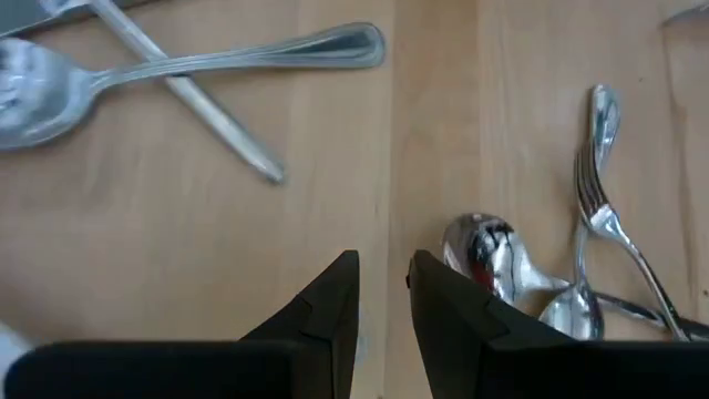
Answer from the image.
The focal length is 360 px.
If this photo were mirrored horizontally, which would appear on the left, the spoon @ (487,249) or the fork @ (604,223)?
the fork
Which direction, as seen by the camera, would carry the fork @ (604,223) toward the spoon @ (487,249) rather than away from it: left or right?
left
